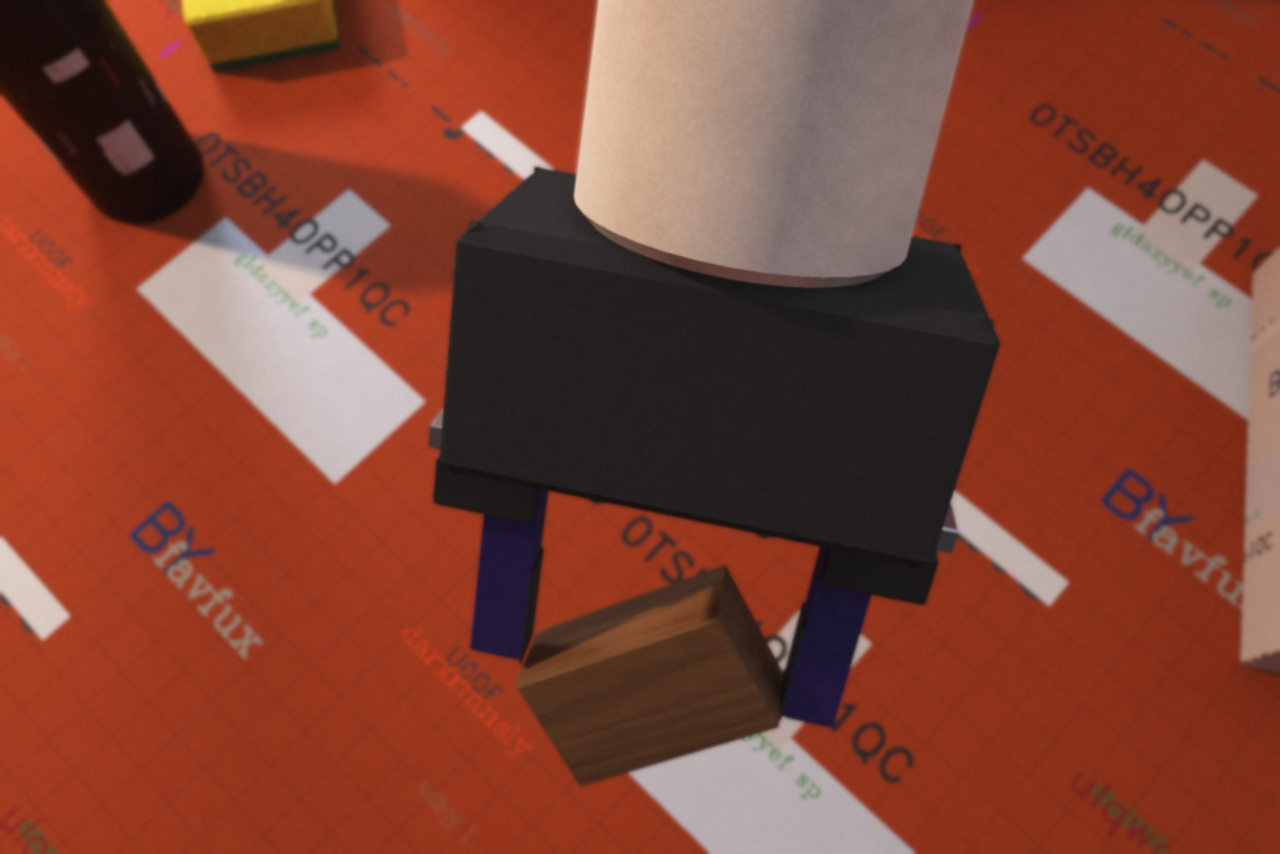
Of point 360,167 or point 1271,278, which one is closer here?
point 1271,278

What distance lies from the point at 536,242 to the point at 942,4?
0.078 m

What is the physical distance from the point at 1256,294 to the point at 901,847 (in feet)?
1.030

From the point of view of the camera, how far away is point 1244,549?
489 mm

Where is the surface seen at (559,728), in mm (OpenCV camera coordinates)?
(-19, 72, 262)

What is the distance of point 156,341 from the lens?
538mm

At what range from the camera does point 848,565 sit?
0.236 meters

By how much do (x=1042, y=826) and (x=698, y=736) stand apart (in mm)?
258

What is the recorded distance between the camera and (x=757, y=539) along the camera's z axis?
495 millimetres

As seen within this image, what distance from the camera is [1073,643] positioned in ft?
1.560

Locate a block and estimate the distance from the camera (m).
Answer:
(653,678), 0.252 m

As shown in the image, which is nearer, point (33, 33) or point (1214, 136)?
point (33, 33)

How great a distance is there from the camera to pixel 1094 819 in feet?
1.472

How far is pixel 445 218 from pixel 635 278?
1.268 ft

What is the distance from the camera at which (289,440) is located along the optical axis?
517 mm

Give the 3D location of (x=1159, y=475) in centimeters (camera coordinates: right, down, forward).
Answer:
(23.7, 2.2, 50.4)

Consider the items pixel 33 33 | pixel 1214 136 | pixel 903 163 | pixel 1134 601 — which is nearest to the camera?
pixel 903 163

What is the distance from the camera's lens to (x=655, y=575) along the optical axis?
49.0cm
